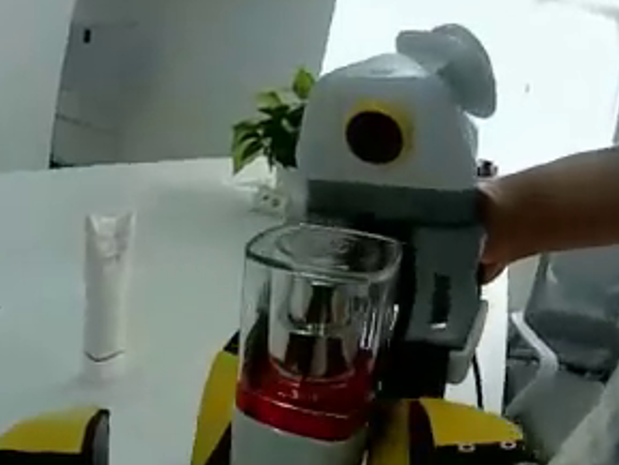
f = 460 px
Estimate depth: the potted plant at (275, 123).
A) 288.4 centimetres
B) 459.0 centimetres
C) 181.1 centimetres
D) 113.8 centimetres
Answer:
D
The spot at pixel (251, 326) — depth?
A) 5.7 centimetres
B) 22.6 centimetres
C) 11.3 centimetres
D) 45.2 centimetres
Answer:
C
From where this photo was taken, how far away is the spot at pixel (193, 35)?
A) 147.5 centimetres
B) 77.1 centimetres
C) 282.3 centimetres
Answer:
C
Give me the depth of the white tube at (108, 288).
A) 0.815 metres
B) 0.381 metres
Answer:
B
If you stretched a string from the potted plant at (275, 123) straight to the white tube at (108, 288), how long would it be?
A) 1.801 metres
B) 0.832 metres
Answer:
B
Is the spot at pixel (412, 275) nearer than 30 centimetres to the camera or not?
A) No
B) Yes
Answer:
B
